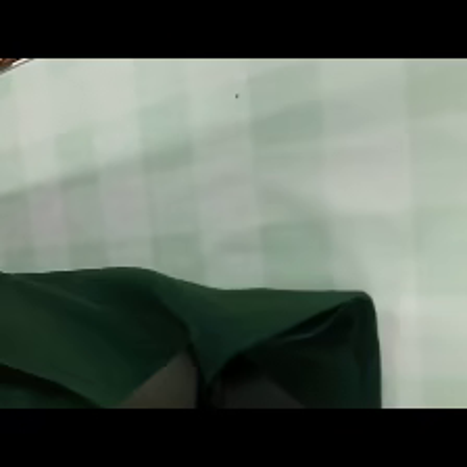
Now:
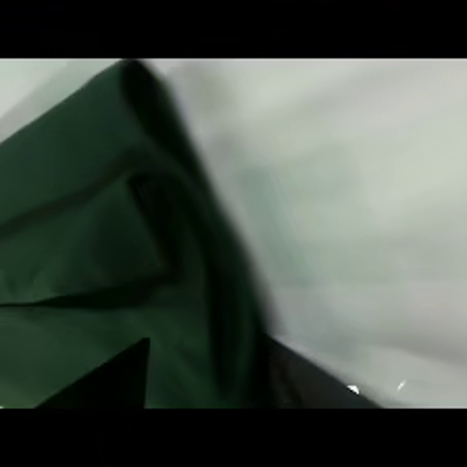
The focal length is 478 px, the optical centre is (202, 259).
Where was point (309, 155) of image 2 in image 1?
out of view
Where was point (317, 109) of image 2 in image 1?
out of view
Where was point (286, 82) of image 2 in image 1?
out of view
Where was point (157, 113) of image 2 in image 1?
[367, 314]
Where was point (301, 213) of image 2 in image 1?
out of view
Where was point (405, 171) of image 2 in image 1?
out of view
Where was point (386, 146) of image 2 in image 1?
out of view
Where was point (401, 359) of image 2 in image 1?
out of view
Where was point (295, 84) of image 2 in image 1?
out of view
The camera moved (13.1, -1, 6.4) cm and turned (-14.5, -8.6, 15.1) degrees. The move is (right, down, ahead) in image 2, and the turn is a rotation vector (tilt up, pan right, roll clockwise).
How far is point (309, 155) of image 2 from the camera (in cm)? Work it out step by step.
Match in image 1: out of view, so can't triangulate
Estimated depth ≈ 13.5 cm
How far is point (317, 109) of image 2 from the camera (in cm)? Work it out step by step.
Match in image 1: out of view, so can't triangulate
Estimated depth ≈ 12.8 cm
